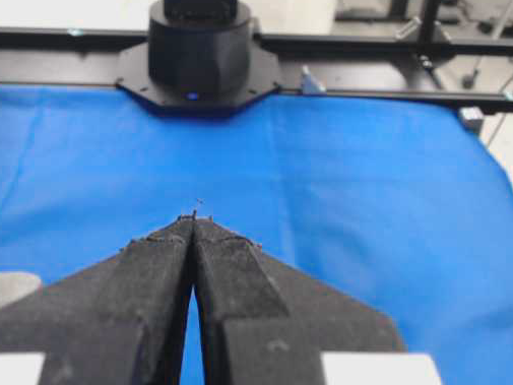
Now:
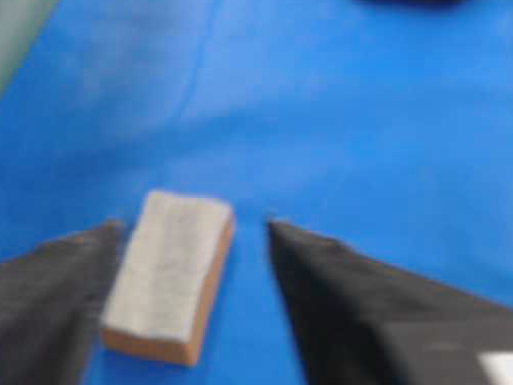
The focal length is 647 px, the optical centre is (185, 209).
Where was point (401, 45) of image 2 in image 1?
[191, 147]
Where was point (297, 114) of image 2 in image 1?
[105, 205]
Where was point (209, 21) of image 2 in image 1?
[29, 137]
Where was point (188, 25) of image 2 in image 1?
[10, 141]
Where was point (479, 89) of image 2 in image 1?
[252, 177]
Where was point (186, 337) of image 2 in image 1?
out of view
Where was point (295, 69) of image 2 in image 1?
[103, 171]
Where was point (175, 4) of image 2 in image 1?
out of view
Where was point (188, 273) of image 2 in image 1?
hidden
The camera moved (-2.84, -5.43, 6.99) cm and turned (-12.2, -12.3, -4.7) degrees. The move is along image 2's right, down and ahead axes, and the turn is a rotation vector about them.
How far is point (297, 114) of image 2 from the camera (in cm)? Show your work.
In image 1: (105, 205)
Lens distortion: small
With the camera's turn undone = (105, 205) rotated by (12.2, 12.3, 4.7) degrees = (251, 64)
Shift in y = 64 − 114 = -50 px
Pixels from centre = 64 − 209 = -145 px
Depth = (focal length × move down − pixels from centre × move ahead) / shift = (647 × (-5.43) − (-145) × 6.99) / (-50) = (-3513.21 − (-1013.55)) / (-50) = -2499.66 / (-50) = 50.0 cm
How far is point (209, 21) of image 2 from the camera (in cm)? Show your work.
In image 1: (29, 137)
Lens distortion: small
With the camera's turn undone = (29, 137) rotated by (12.2, 12.3, 4.7) degrees = (179, -12)
Shift in y = -12 − 21 = -33 px
Pixels from centre = -12 − 209 = -221 px
Depth = (focal length × move down − pixels from centre × move ahead) / shift = (647 × (-5.43) − (-221) × 6.99) / (-33) = (-3513.21 − (-1544.79)) / (-33) = -1968.42 / (-33) = 59.6 cm
